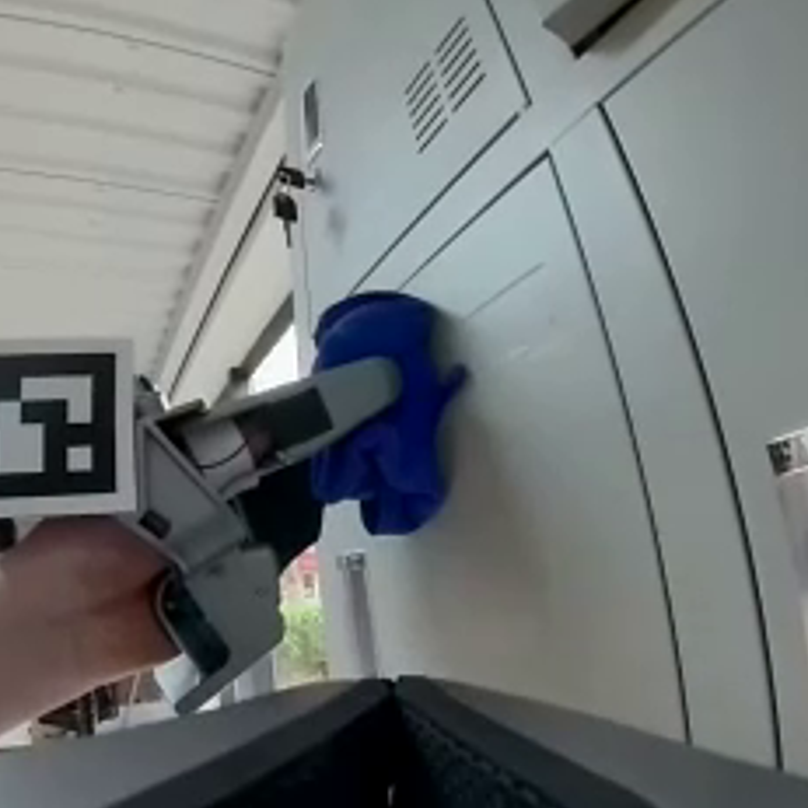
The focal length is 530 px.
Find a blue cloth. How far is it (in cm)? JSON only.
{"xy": [383, 463], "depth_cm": 25.0}
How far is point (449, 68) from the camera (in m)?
0.278
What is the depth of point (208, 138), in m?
1.887
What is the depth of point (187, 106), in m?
1.717
